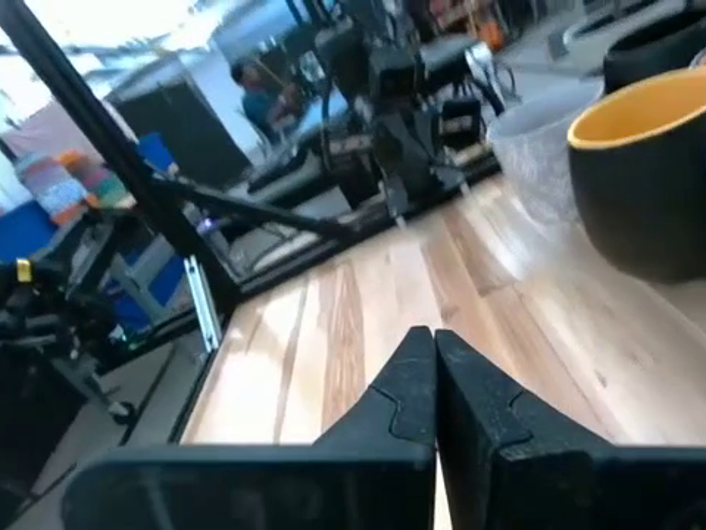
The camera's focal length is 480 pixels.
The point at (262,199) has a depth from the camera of 1.15 meters.
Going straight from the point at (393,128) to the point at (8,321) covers 0.59 meters.
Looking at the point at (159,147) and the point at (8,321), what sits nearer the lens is the point at (8,321).
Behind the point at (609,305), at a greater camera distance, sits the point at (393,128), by 0.15 meters.
